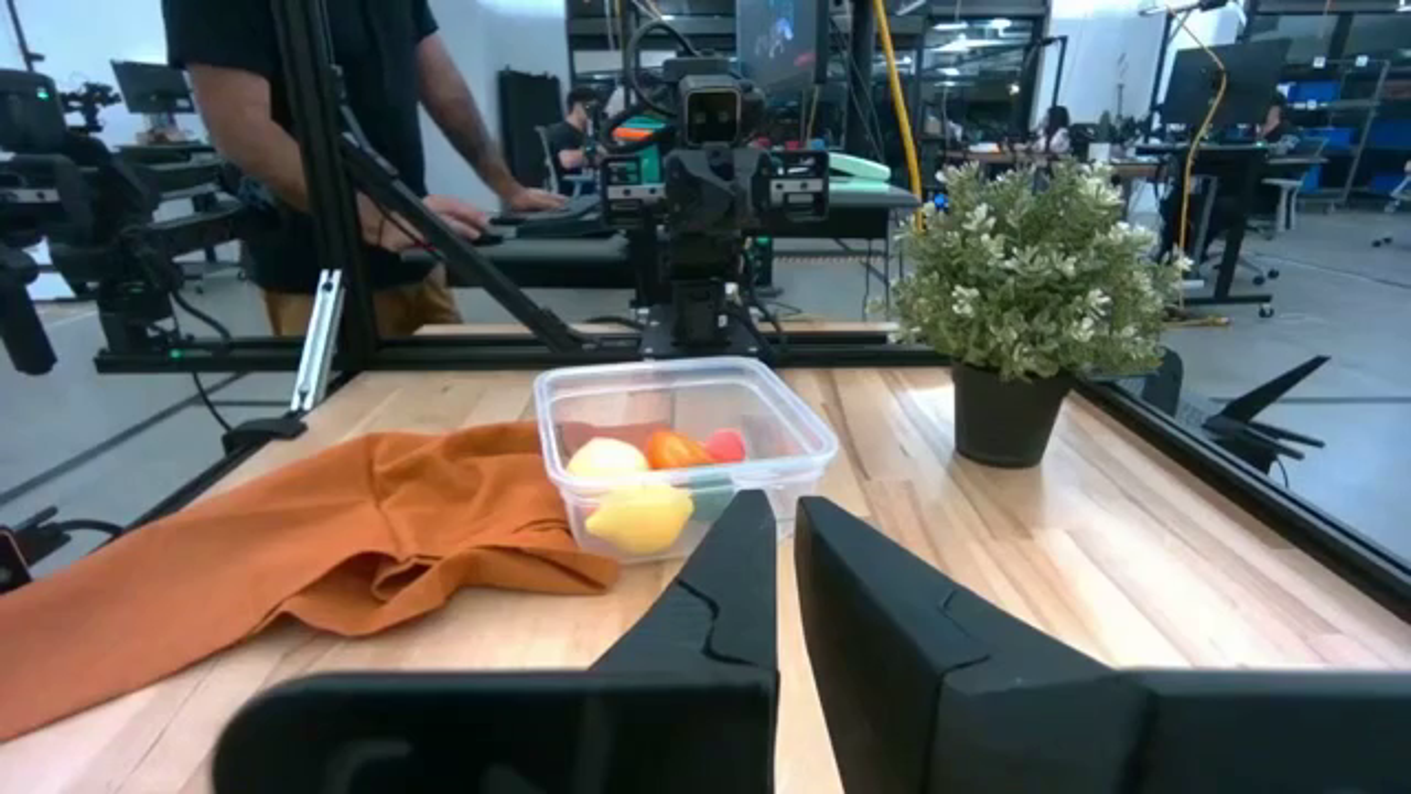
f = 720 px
> Please identify which of the box near column 693, row 395 and the yellow lemon near column 640, row 519 is nearest the camera.
yellow lemon
> Would the yellow lemon near column 640, row 519 make it through a 30 mm-wide passage?
nope
> If I drew a straight line from the yellow lemon near column 640, row 519 to the box near column 693, row 395, how long would it be? Answer in millimetres. Number only.
165
